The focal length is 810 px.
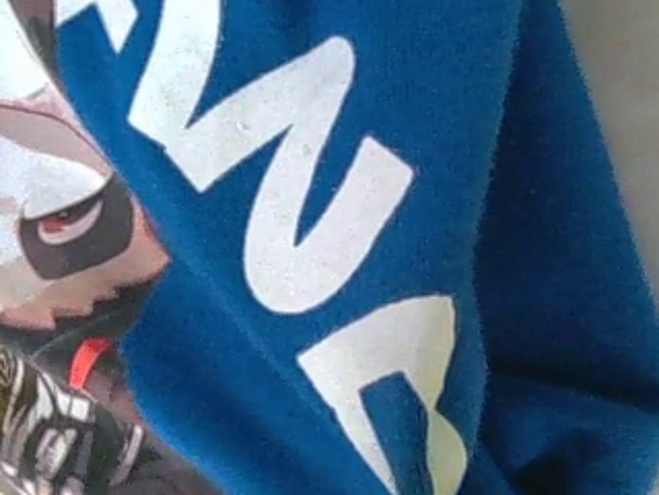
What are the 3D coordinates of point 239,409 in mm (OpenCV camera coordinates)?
(-13, 24, 123)

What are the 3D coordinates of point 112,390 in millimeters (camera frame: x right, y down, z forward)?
(-34, 23, 133)

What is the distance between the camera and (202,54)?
0.330 ft

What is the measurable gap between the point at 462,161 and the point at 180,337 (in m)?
0.061

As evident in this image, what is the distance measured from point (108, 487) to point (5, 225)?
0.171ft

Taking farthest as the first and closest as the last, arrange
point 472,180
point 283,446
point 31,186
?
point 31,186 → point 283,446 → point 472,180

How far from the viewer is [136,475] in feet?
0.498

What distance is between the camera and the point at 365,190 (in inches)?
3.54

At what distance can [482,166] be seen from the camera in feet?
0.287

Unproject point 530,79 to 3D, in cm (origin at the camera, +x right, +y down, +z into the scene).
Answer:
(2.6, -2.1, 10.2)

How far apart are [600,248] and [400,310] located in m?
0.032

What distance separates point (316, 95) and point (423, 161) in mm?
15

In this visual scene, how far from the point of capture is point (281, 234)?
0.317 feet

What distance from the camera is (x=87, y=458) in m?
0.161

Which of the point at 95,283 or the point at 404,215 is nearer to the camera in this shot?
the point at 404,215

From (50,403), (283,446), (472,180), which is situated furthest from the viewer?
(50,403)

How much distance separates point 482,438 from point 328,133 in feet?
0.155

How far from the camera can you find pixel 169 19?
0.340 feet

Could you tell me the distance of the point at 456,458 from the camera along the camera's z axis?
0.090 metres

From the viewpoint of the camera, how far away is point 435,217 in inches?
3.42

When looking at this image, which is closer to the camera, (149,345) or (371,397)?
(371,397)

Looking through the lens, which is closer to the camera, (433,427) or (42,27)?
(433,427)
